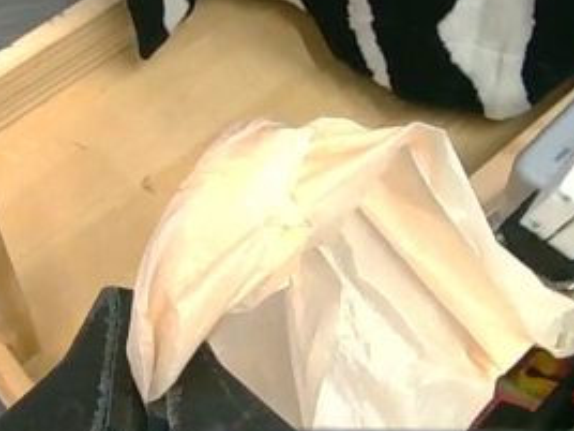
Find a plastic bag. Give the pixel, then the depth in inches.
<333, 260>, 7 inches
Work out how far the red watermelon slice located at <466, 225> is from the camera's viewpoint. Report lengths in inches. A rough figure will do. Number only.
not found
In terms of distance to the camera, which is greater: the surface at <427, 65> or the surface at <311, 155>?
surface at <427, 65>
